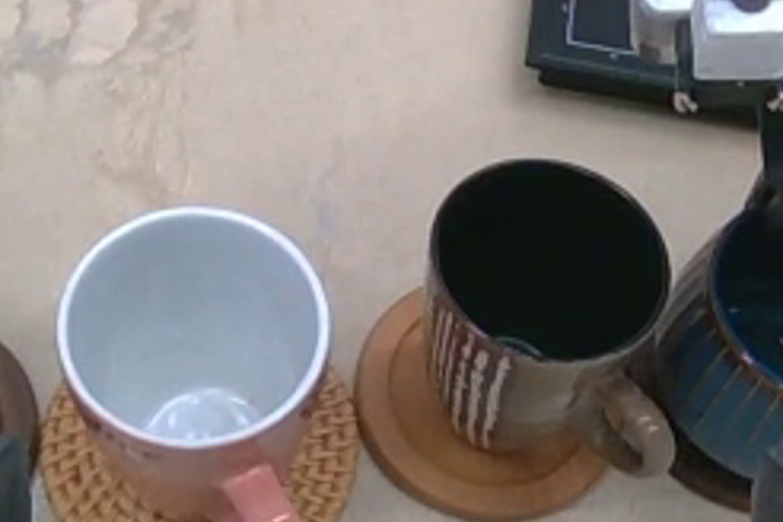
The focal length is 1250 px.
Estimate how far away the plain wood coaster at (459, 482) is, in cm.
40.8
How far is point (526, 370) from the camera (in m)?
0.326
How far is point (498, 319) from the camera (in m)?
0.403
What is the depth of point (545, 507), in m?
0.395
